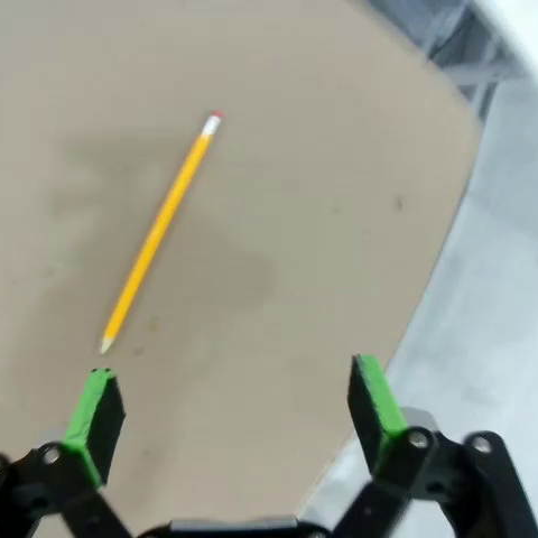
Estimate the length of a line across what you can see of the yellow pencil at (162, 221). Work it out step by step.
True size ≈ 17.9 cm
Edges: (99, 351), (216, 112)
Apparent size = √((216 - 99)² + (351 - 112)²) = 266 px
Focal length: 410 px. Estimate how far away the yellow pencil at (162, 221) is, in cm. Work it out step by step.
Distance from the camera = focal length × true size / apparent size = 410 × 17.9 / 266 = 27.6 cm
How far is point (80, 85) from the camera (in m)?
0.224
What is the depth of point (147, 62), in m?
0.234
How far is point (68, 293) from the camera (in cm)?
25.0
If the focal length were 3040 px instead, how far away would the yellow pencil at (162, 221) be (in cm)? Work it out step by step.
Distance from the camera = focal length × true size / apparent size = 3040 × 17.9 / 266 = 204.6 cm
